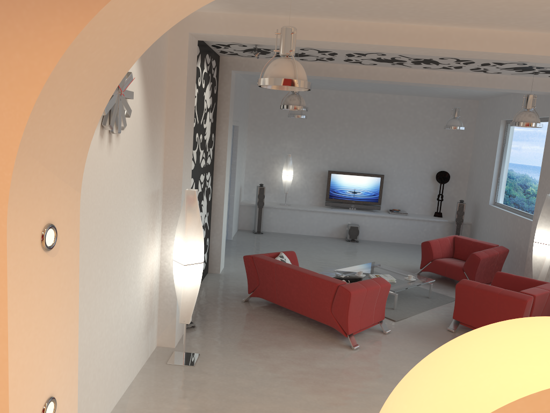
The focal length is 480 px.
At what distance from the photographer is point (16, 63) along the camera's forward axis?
4.70 feet

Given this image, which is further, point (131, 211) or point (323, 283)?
point (323, 283)

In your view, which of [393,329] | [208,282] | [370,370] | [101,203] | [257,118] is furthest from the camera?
[257,118]

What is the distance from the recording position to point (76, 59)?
4.93 feet

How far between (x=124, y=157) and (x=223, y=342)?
2.59 metres

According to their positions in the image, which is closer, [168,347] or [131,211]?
[131,211]

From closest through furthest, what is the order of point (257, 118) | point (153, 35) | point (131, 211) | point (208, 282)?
1. point (153, 35)
2. point (131, 211)
3. point (208, 282)
4. point (257, 118)

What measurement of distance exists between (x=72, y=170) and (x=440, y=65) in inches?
241

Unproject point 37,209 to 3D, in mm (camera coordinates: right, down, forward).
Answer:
(-837, 12, 1677)

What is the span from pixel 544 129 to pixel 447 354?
792 cm

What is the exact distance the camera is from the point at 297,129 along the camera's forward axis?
11766 mm

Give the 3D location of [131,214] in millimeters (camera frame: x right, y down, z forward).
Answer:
(-1226, 66, 4065)

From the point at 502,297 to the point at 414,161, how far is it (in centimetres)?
643

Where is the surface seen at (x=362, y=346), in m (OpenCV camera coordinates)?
(1.02, 1.64, 5.58)

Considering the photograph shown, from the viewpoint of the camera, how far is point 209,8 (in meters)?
4.49

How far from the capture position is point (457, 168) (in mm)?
11666

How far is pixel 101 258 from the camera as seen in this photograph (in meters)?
3.52

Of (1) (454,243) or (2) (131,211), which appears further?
(1) (454,243)

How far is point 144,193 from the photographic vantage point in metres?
4.36

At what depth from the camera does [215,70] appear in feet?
23.4

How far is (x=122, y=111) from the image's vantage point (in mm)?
3521

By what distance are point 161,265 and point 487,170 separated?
26.7ft

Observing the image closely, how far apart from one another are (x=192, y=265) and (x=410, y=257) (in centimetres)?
650
